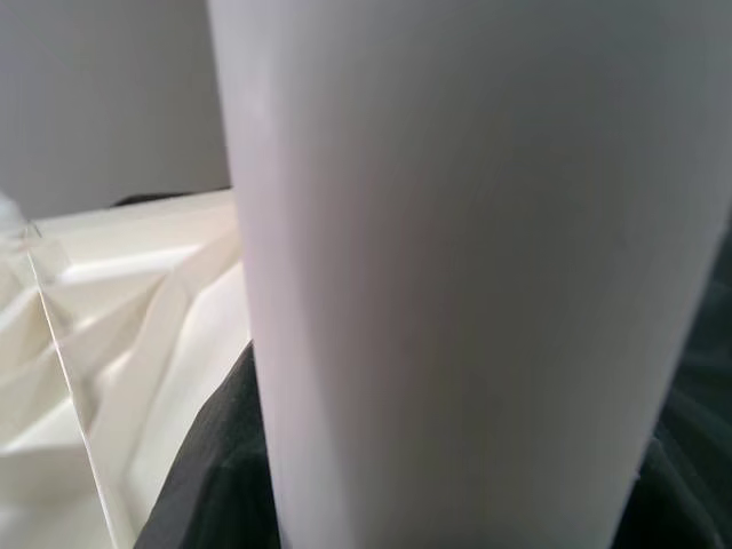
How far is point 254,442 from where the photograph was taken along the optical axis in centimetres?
6.2

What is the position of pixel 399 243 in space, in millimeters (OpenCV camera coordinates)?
(3, -3, 49)

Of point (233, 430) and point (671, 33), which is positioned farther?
point (233, 430)

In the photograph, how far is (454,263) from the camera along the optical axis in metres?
0.049

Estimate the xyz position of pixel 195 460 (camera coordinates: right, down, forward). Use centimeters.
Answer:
(-2.3, 2.5, 6.1)

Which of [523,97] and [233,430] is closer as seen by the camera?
[523,97]

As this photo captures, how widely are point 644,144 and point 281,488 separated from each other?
0.060m

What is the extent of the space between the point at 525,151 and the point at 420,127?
10 millimetres

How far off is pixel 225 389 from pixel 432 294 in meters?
0.037

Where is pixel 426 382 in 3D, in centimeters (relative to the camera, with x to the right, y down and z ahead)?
(0.7, 1.3, 5.4)

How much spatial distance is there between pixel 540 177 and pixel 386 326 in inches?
0.89

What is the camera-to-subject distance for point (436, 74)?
4.3 cm

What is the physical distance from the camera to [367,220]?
49mm

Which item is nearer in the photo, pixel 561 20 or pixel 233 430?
pixel 561 20

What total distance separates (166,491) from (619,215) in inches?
2.48

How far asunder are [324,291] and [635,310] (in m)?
0.036

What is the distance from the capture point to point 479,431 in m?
0.056

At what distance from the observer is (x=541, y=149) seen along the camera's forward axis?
45mm

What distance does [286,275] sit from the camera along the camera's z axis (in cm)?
5.5

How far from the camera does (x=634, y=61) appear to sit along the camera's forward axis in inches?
1.69

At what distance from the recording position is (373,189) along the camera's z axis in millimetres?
48
